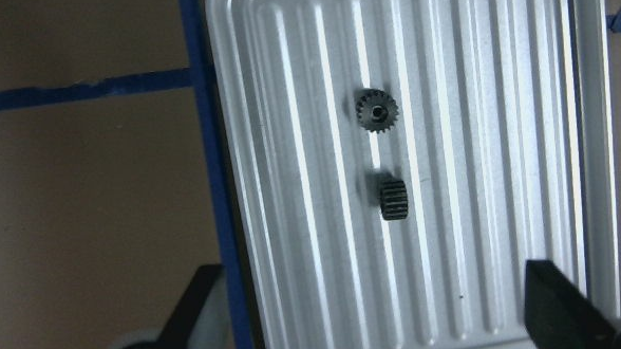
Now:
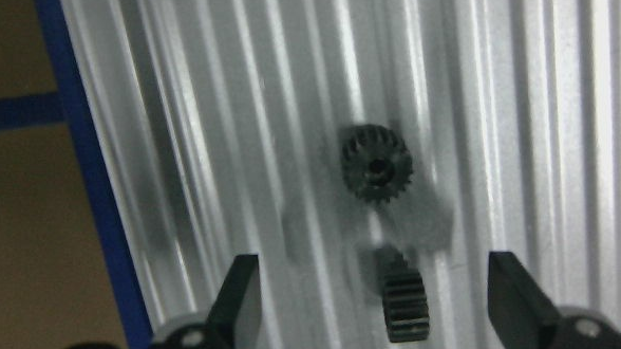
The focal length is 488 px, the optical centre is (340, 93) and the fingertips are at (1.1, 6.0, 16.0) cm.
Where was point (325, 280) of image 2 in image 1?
[344, 188]
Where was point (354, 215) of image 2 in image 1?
[362, 145]
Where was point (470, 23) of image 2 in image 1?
[430, 30]
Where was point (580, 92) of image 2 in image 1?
[493, 70]
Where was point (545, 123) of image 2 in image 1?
[474, 88]
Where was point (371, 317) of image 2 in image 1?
[372, 213]
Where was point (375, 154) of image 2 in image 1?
[377, 103]
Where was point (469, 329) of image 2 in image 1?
[432, 222]
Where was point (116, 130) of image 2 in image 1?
[228, 88]
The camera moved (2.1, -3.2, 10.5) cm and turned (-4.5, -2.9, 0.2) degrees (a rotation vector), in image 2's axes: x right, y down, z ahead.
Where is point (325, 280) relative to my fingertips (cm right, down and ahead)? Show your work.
In image 1: (344, 188)
Lens distortion: small
Without the rotation = (344, 188) rotated by (4.5, 2.9, -0.2) degrees = (369, 149)
Shift in y = 149 - 280 = -131 px
Pixels from centre = 149 - 93 = 56 px
Depth = (focal length * move down - pixels from centre * move ahead) / shift = (488 * (-3.2) - 56 * 10.5) / (-131) = (-1561.6 - 588) / (-131) = -2149.6 / (-131) = 16.4 cm
Right of the camera = (x - centre x) * depth / focal length = (325 - 340) * 16.4 / 488 = -0.5 cm
Down from the camera = (y - centre y) * depth / focal length = (280 - 93) * 16.4 / 488 = 6.3 cm
Offset = (right, down, depth) - fingertips = (-0.5, 6.3, 16.4) - (1.1, 6.0, 16.0) = (-1.6, 0.3, 0.4) cm
Between the fingers? yes
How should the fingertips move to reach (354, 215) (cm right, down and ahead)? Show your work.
In image 1: (362, 145)
Lens distortion: small
Without the rotation = (362, 145) rotated by (4.5, 2.9, -0.2) degrees = (387, 106)
Shift in y = 106 - 215 = -109 px
Pixels from centre = 106 - 93 = 13 px
Depth = (focal length * move down - pixels from centre * move ahead) / shift = (488 * (-3.2) - 13 * 10.5) / (-109) = (-1561.6 - 136.5) / (-109) = -1698.1 / (-109) = 15.6 cm
Right of the camera = (x - centre x) * depth / focal length = (354 - 340) * 15.6 / 488 = 0.4 cm
Down from the camera = (y - centre y) * depth / focal length = (215 - 93) * 15.6 / 488 = 3.9 cm
Offset = (right, down, depth) - fingertips = (0.4, 3.9, 15.6) - (1.1, 6.0, 16.0) = (-0.7, -2.1, -0.4) cm
Between the fingers? no
